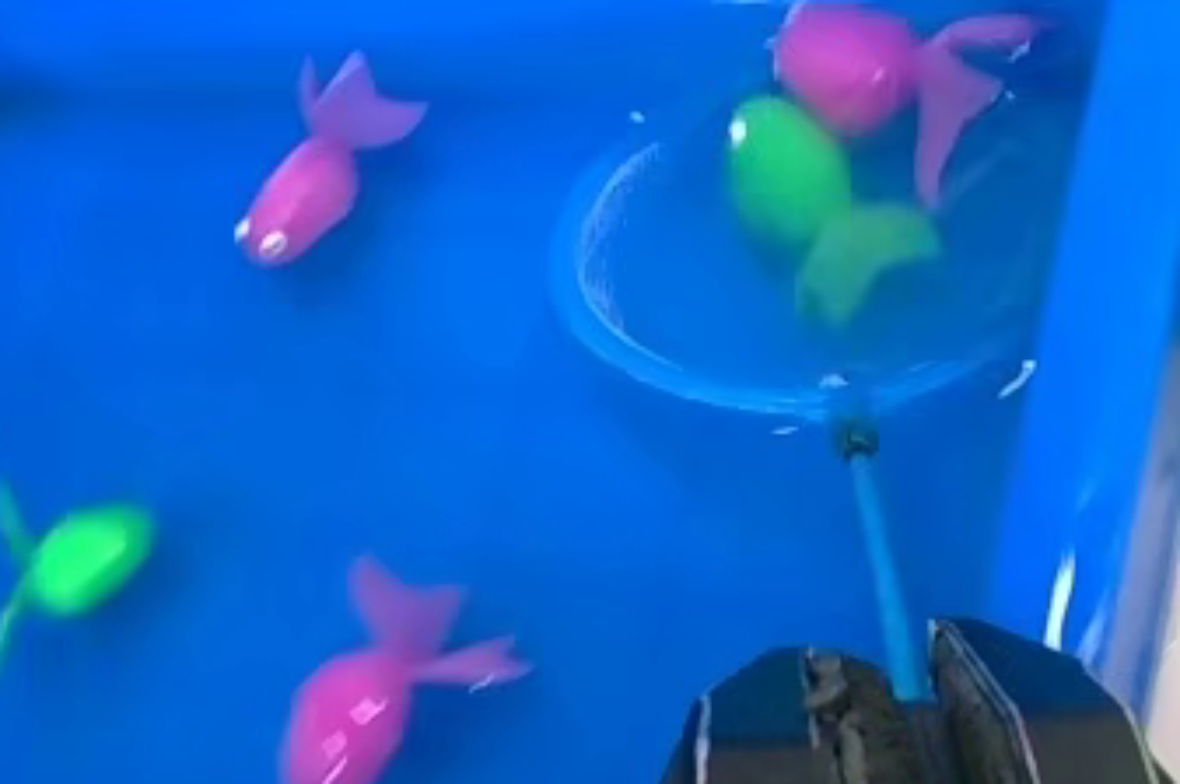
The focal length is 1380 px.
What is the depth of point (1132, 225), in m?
0.118
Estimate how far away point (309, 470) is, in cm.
22.2
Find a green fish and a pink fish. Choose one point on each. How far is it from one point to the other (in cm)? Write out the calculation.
Green fish: at (803, 180), depth ≈ 19.1 cm
Pink fish: at (873, 57), depth ≈ 19.2 cm
Gap across the image ≈ 2.0 cm
Depth gap = 19.2 - 19.1 = 0.1 cm
Distance = sqrt(gap across the image^2 + depth gap^2) = sqrt(2.0^2 + 0.1^2) = 2.0 cm
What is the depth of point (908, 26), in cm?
19.7
